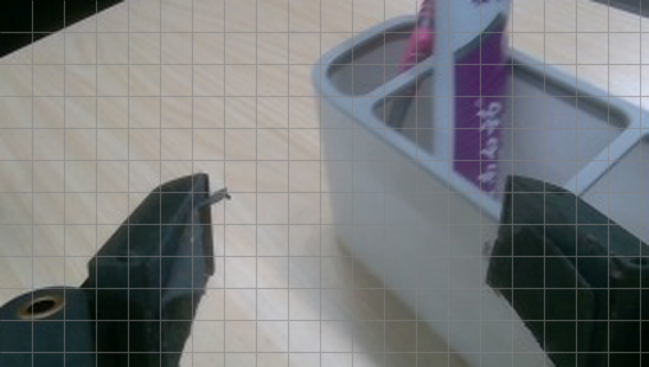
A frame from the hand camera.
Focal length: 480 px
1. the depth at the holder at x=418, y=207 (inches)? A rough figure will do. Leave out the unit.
7
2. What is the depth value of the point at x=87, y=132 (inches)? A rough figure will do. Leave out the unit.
14
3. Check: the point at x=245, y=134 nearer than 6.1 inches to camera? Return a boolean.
false
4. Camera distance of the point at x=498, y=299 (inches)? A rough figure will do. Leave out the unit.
7
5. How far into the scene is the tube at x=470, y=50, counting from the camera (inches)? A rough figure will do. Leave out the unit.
7
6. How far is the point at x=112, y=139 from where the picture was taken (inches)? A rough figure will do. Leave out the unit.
14
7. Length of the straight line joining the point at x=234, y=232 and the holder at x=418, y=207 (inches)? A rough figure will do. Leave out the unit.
6
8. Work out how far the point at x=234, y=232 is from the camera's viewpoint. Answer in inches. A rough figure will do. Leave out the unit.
11
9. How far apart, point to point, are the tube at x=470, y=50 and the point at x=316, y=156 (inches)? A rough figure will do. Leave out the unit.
6
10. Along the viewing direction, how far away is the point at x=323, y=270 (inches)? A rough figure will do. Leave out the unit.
11
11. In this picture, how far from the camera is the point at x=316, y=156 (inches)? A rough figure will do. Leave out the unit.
13
